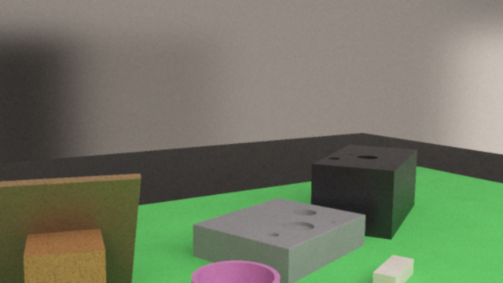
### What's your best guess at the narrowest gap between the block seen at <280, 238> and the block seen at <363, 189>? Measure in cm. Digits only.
1.2

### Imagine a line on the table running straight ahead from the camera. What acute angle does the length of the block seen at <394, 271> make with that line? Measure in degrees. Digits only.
32

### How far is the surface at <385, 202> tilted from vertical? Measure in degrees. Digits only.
0

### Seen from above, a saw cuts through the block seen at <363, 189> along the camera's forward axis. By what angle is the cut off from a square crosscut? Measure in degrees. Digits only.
65

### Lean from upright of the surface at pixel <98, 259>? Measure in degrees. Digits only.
0

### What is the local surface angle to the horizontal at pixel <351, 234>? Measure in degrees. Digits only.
90

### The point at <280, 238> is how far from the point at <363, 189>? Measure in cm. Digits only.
15.0

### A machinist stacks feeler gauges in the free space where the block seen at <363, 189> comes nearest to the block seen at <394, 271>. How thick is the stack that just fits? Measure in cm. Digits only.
8.9

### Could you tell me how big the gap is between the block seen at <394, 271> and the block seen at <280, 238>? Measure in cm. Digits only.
5.2

